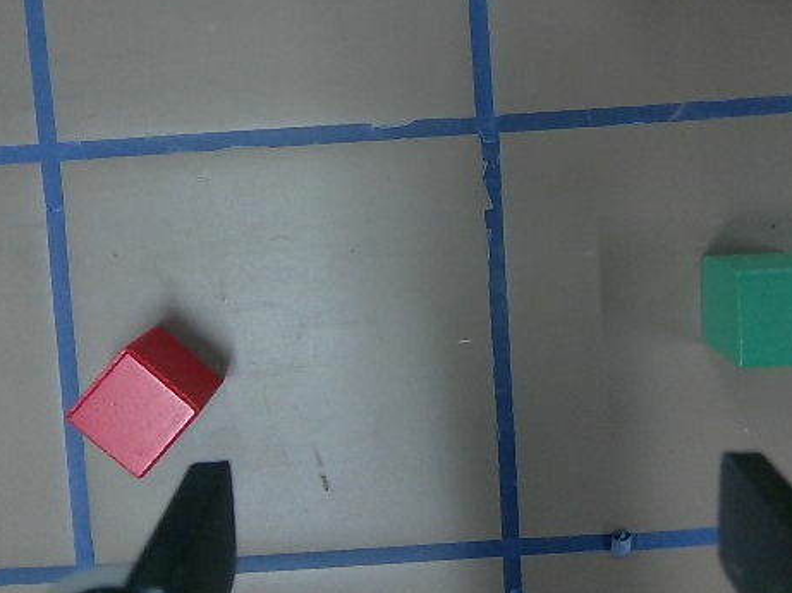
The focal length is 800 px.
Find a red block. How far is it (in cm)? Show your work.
Pixel: (153, 391)
Endpoints: (103, 448), (186, 350)
Size in the image = √((186 − 103)² + (448 − 350)²) = 128 px
Real size ≈ 6.4 cm
Depth = focal length × real size / size in the image = 800 × 6.4 / 128 = 40.0 cm
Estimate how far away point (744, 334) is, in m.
0.39
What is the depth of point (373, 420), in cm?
44.8
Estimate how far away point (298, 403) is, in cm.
44.7
